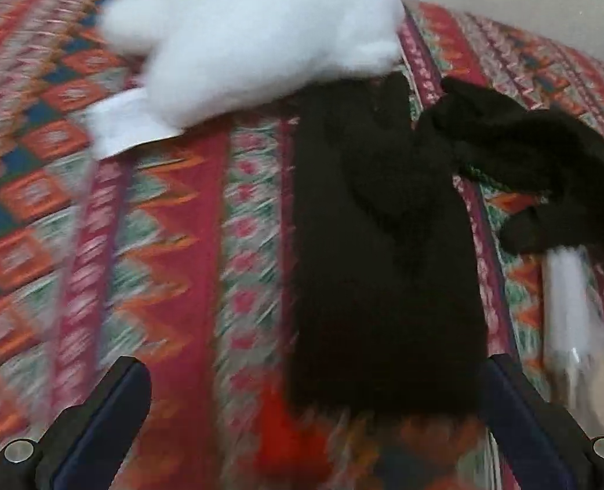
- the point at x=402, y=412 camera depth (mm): 153
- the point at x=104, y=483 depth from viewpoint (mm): 71
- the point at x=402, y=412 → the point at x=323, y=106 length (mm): 165
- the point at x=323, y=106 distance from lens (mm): 211
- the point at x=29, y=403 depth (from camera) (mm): 124
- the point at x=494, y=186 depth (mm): 213
